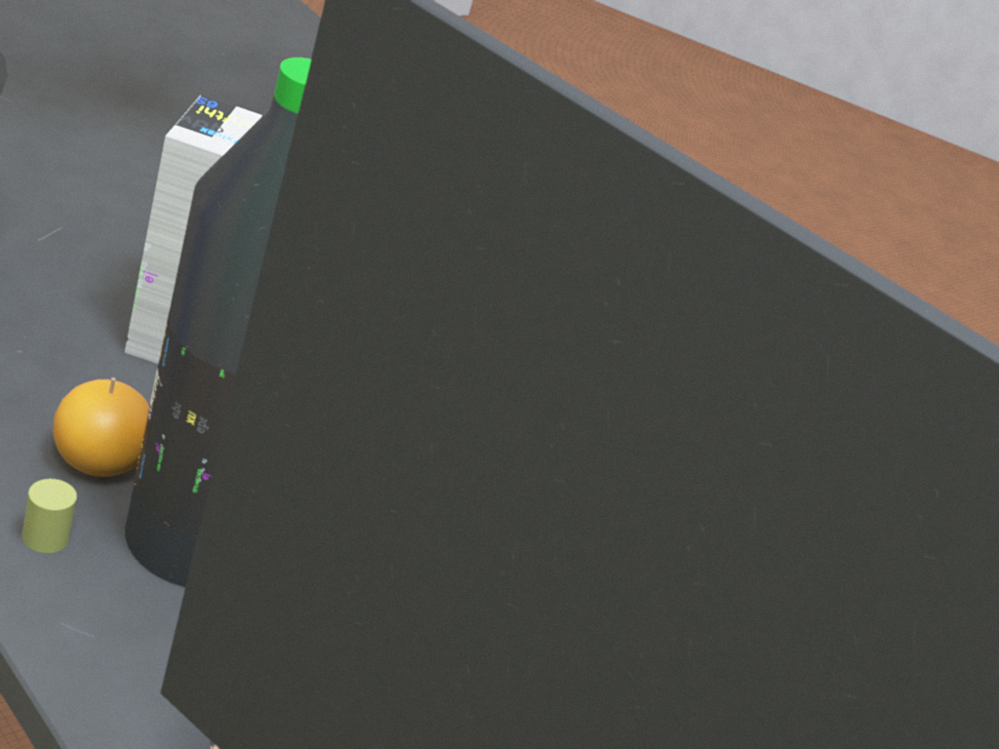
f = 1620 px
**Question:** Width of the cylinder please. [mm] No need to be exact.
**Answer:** 26

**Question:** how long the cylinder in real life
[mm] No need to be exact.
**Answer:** 42

